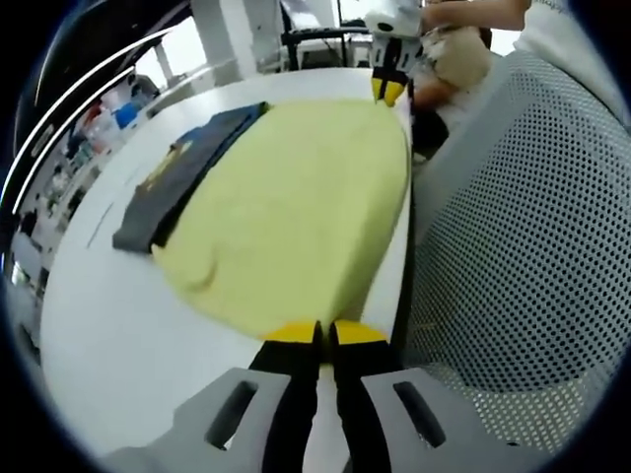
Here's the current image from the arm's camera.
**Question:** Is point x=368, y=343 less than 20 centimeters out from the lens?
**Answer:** Yes.

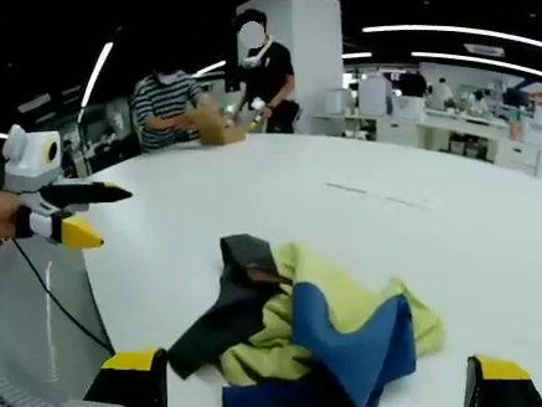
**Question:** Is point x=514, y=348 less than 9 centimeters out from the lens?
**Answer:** No.

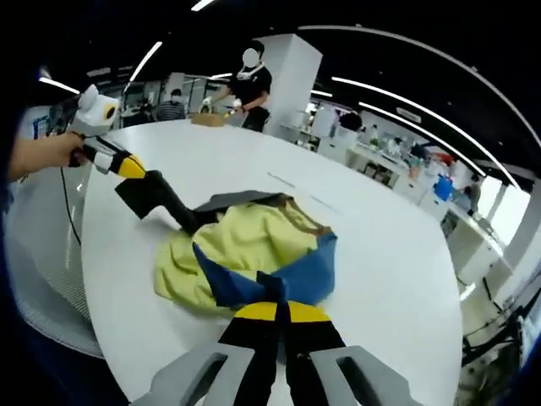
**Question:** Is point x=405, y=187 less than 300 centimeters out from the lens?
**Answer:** Yes.

